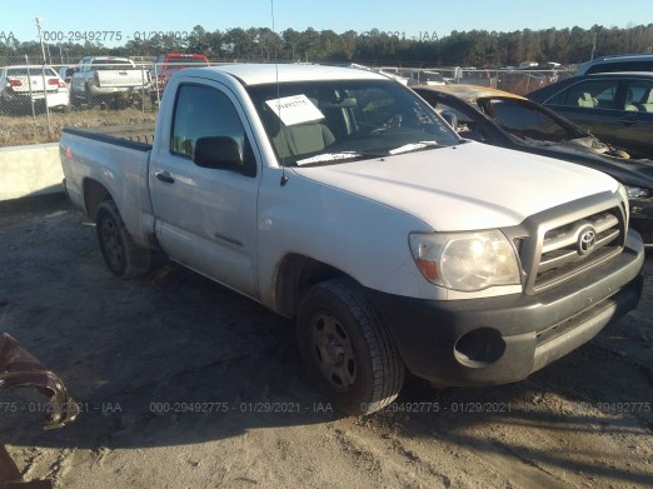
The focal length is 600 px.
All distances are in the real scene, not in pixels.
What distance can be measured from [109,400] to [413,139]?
2.60 m

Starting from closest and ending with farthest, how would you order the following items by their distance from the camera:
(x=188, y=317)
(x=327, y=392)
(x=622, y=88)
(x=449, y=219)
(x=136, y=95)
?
(x=449, y=219) → (x=327, y=392) → (x=188, y=317) → (x=622, y=88) → (x=136, y=95)

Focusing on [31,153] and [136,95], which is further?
[136,95]

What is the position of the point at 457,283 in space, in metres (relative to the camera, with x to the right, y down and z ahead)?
(0.61, 0.18, 2.74)

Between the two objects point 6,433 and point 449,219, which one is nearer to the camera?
point 449,219

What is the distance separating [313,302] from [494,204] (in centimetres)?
110

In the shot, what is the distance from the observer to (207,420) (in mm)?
3438

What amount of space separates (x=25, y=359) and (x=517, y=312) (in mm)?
2072

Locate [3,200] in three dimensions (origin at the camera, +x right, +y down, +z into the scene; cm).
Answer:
(-435, -59, 824)

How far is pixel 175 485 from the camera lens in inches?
115

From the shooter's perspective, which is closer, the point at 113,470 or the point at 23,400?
the point at 113,470

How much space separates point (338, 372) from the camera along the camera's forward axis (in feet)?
10.9

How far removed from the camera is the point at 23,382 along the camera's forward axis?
221 cm

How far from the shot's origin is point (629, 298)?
3446 mm

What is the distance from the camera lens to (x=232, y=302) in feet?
16.6

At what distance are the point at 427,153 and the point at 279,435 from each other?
2006mm

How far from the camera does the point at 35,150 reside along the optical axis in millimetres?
8454

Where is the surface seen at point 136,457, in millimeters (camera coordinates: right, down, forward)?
(-994, 1118, 3161)

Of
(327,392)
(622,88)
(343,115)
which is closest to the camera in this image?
(327,392)

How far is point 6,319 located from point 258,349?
223 centimetres

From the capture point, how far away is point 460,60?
3993 cm

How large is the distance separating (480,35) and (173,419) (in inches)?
1774

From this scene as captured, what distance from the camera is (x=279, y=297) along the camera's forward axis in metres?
3.66
